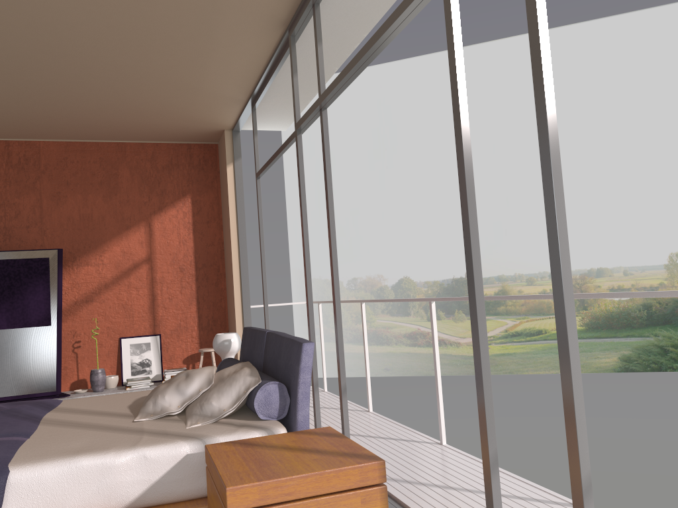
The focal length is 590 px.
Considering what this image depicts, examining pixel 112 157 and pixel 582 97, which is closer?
pixel 112 157

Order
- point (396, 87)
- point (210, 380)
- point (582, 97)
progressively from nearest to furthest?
point (210, 380)
point (582, 97)
point (396, 87)

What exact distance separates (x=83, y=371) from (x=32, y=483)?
15.3ft

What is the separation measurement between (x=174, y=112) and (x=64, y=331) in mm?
2783

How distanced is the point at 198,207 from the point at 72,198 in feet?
4.68

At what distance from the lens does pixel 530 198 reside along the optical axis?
21.8 meters

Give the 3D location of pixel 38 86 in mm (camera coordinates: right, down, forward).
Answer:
(-2645, -1475, 5161)

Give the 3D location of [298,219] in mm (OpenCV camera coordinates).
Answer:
(-1742, -1459, 25116)

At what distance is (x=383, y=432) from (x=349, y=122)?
21.1m

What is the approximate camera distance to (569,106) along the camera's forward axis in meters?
21.5

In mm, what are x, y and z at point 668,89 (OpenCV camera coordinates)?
(11421, -5705, 20359)

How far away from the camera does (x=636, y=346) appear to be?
20412 millimetres

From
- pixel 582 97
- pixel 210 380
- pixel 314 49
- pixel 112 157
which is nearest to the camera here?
pixel 210 380

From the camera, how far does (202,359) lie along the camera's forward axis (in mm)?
6897

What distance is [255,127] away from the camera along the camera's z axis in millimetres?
5957

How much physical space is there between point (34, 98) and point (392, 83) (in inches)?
782

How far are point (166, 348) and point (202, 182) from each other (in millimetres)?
2067

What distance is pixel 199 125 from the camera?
6.64 m

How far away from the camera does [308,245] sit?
4.25 m

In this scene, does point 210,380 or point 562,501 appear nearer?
point 562,501

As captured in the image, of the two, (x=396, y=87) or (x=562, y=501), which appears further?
(x=396, y=87)

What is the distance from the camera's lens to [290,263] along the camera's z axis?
2516 centimetres

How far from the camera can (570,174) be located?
70.1ft
